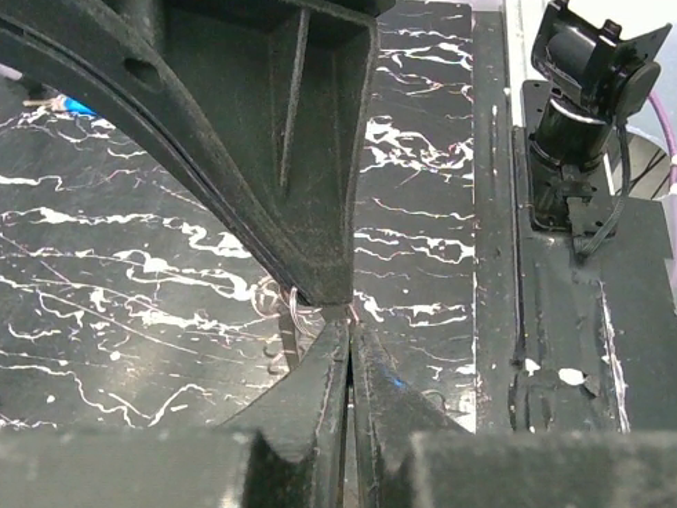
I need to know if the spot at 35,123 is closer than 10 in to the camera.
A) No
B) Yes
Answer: A
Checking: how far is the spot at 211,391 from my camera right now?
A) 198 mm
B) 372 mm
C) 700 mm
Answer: B
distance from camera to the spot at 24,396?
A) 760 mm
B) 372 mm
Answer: B
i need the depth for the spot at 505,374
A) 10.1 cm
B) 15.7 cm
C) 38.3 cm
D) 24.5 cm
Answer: C
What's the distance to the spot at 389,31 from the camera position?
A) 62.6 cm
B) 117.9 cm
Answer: A
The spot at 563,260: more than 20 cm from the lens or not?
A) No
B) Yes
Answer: B
